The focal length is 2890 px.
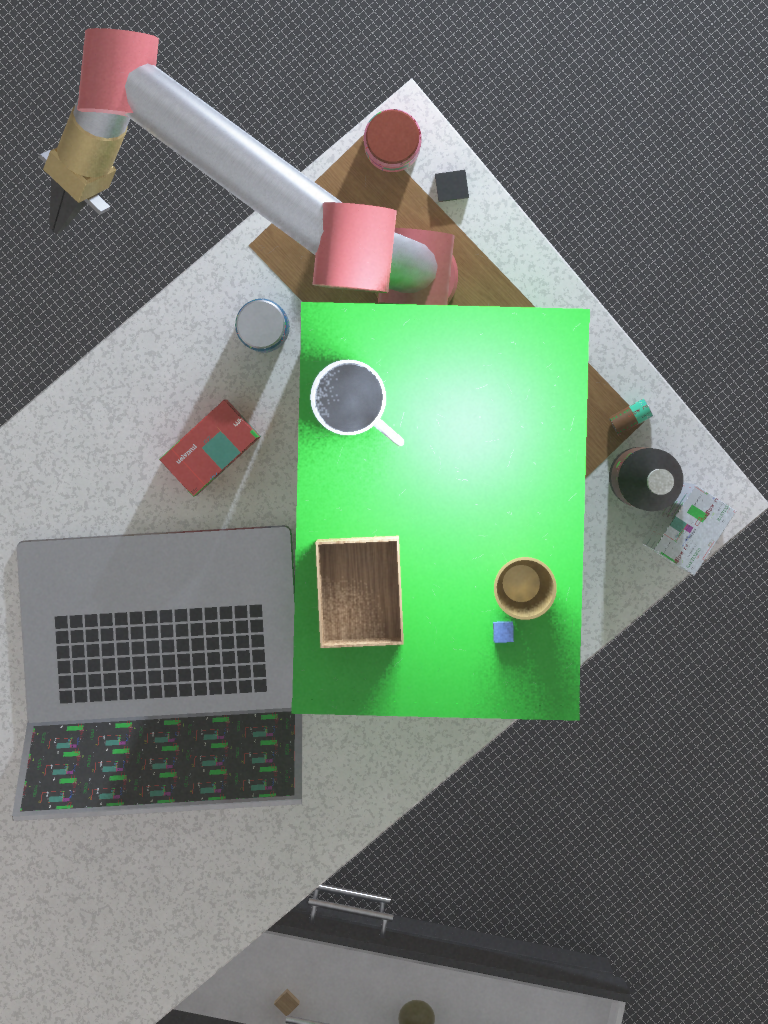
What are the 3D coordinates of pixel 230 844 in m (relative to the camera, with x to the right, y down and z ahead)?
(-0.196, 0.424, 3.685)

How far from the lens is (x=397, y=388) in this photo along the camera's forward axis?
10.254ft

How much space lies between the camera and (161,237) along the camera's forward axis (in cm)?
446.4

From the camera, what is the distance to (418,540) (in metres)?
3.131

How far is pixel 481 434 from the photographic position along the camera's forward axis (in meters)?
3.127

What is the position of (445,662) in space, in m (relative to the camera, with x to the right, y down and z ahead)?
(0.067, 0.163, 3.135)

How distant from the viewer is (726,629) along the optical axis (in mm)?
4482

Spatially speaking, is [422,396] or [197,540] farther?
[197,540]

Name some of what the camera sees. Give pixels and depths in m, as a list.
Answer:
- cup (525,588): 3.128 m
- mug (350,399): 3.122 m

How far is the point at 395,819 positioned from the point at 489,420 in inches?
29.49

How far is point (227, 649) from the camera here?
3.665 metres

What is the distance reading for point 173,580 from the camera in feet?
12.016

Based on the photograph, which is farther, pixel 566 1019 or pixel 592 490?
pixel 566 1019

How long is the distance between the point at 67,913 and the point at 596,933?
1.101 meters

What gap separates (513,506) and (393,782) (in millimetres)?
667

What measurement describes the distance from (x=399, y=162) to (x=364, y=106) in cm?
92.0

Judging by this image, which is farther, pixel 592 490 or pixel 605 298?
pixel 605 298

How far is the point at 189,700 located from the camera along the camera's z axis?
3.667 metres
